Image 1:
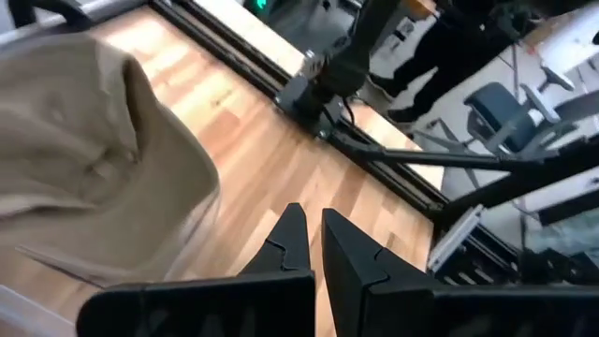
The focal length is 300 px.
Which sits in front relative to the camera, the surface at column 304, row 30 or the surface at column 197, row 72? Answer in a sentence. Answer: In this photo, of the surface at column 304, row 30 and the surface at column 197, row 72, the one closer to the camera is the surface at column 197, row 72.
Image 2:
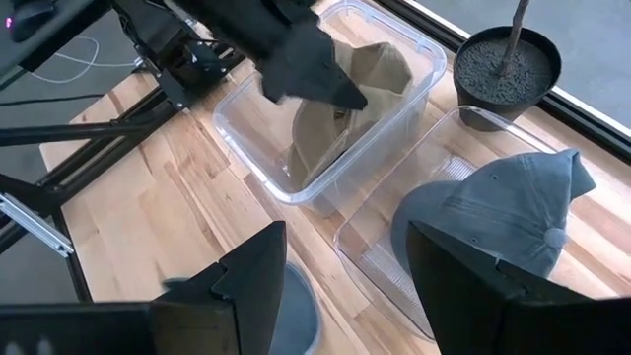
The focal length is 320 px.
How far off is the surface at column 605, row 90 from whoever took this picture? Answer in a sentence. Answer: In camera coordinates, the surface at column 605, row 90 has a depth of 4.3 ft.
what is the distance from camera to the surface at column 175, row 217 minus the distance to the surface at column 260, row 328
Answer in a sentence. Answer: The surface at column 175, row 217 is farther from the camera than the surface at column 260, row 328 by 1.5 ft.
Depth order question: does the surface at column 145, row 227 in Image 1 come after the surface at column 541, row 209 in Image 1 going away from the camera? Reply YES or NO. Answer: NO
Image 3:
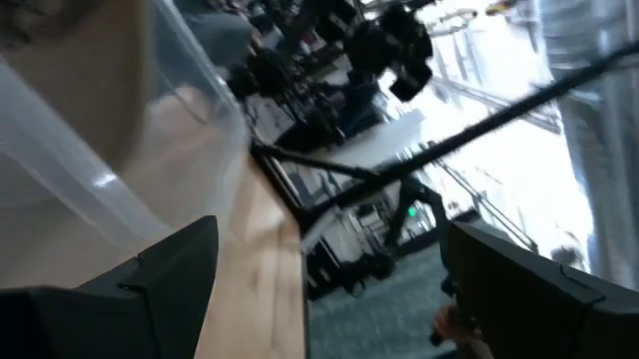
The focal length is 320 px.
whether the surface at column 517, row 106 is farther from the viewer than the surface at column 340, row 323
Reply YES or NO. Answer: NO
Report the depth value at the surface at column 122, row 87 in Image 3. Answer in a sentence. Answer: The surface at column 122, row 87 in Image 3 has a depth from the camera of 0.7 ft.
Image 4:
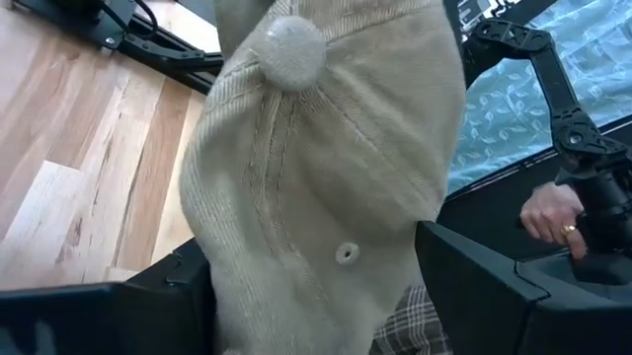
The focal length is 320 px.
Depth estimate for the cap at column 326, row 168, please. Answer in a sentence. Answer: Measured from the camera, the cap at column 326, row 168 is 0.3 ft away.
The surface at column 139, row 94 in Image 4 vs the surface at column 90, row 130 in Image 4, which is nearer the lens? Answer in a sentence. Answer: Of the surface at column 139, row 94 in Image 4 and the surface at column 90, row 130 in Image 4, the lower depth value goes to the surface at column 90, row 130 in Image 4.
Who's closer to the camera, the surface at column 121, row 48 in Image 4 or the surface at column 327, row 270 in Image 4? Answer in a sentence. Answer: Comparing how far the surface at column 121, row 48 in Image 4 and the surface at column 327, row 270 in Image 4 are from the camera, the nearer is the surface at column 327, row 270 in Image 4.
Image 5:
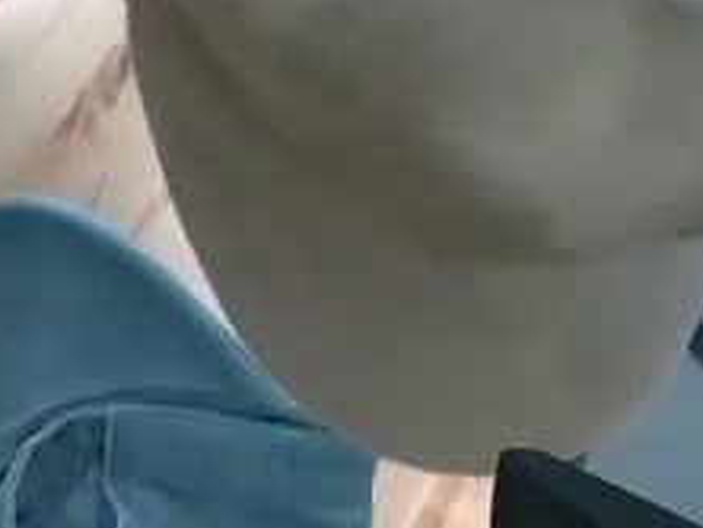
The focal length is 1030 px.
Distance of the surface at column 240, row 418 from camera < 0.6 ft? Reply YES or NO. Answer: NO
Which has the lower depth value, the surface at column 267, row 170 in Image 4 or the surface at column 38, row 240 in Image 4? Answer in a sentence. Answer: Between the surface at column 267, row 170 in Image 4 and the surface at column 38, row 240 in Image 4, the one closer to the camera is the surface at column 267, row 170 in Image 4.
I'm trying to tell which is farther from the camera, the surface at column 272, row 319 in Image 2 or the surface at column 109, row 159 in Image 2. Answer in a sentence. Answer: Between the surface at column 272, row 319 in Image 2 and the surface at column 109, row 159 in Image 2, the more distant from the lens is the surface at column 109, row 159 in Image 2.
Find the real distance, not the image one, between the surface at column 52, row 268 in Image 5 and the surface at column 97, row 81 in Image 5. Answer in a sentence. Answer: Measured point to point, the surface at column 52, row 268 in Image 5 and the surface at column 97, row 81 in Image 5 are 0.3 ft apart.
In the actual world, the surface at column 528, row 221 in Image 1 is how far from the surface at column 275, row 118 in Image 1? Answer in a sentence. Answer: As the crow flies, the surface at column 528, row 221 in Image 1 to the surface at column 275, row 118 in Image 1 is 9.5 ft.
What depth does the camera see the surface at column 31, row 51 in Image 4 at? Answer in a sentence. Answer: Looking through the camera, the surface at column 31, row 51 in Image 4 is about 1.3 ft away.
